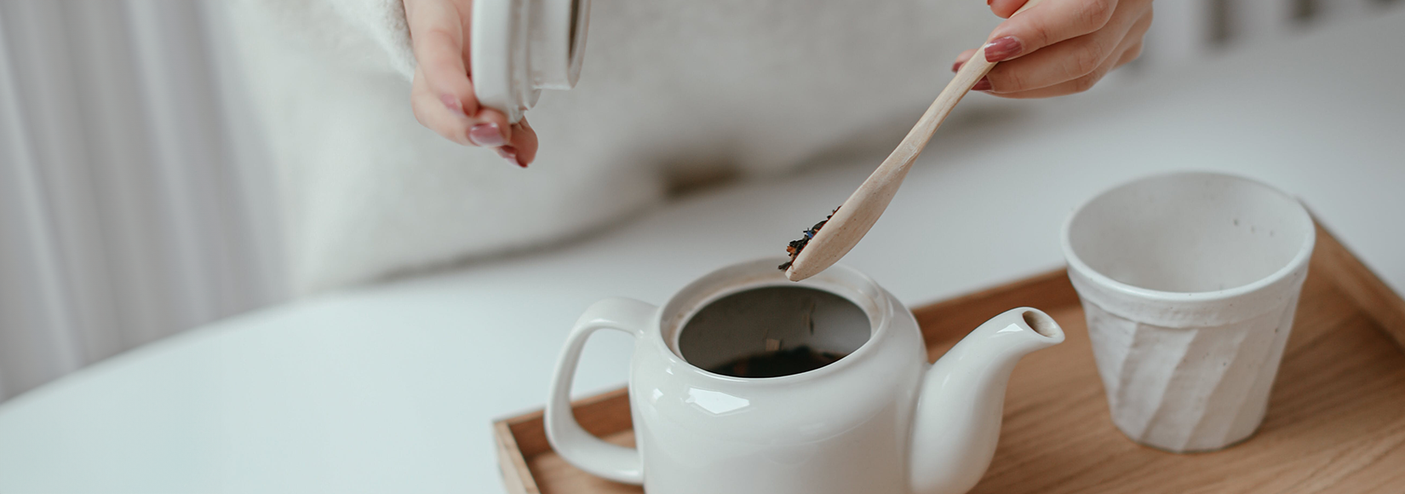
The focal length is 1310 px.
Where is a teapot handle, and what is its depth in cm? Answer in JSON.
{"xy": [561, 394], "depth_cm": 42.9}
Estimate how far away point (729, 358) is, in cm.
39.7
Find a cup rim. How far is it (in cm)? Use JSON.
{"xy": [1189, 295], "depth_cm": 39.4}
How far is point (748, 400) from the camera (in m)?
0.371
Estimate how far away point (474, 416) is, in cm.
52.0
